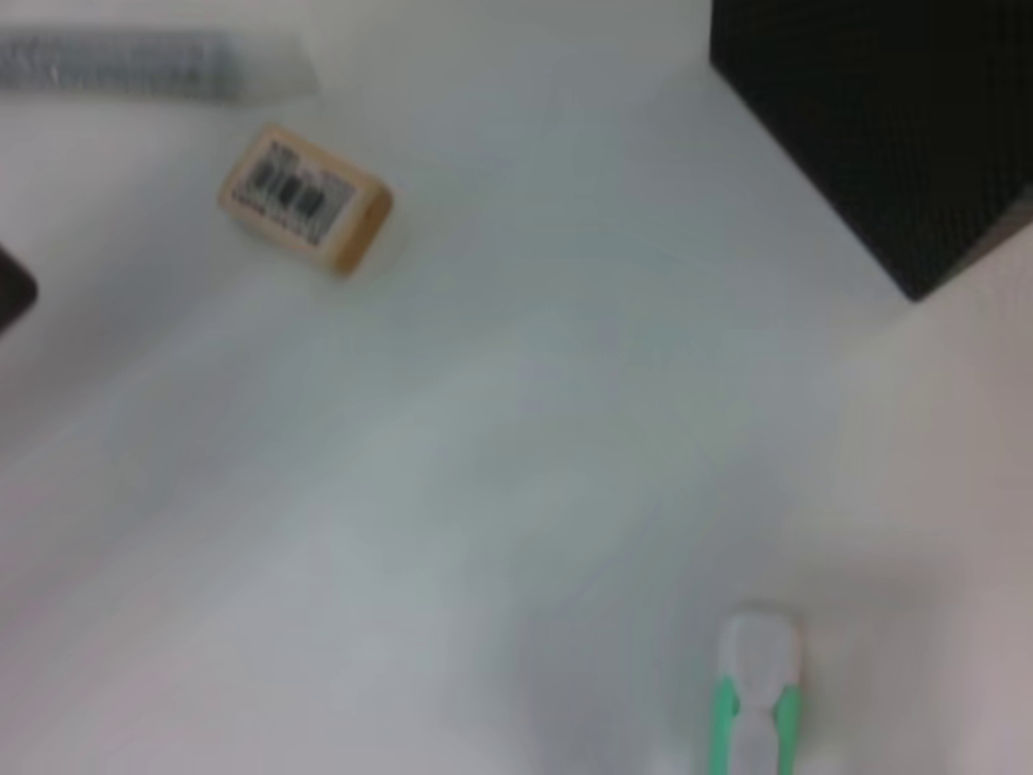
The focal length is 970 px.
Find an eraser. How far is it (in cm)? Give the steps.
Position in the image: (310, 201)
Edges: (239, 162), (375, 236)
Apparent size = √((375 - 239)² + (236 - 162)²) = 155 px
Actual size ≈ 3.4 cm
Distance = focal length · actual size / apparent size = 970 · 3.4 / 155 = 21.3 cm
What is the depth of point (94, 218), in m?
0.23
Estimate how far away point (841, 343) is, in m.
0.20
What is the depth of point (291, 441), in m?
0.22
